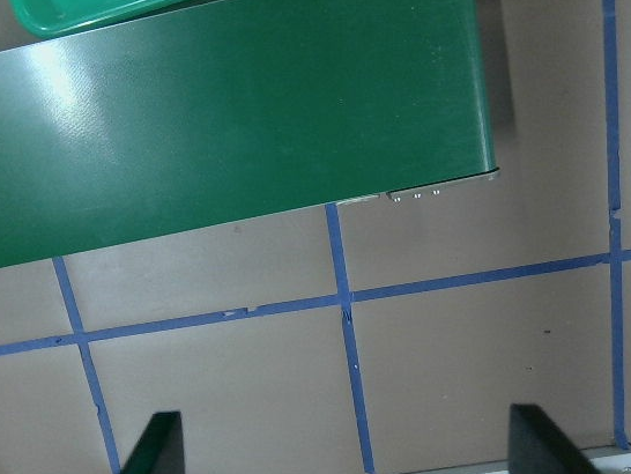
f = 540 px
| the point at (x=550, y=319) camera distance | 48.8 centimetres |
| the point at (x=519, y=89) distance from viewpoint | 43.4 centimetres |
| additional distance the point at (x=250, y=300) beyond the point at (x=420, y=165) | 10.6 centimetres |
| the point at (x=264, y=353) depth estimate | 49.8 centimetres |
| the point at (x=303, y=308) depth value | 48.6 centimetres |
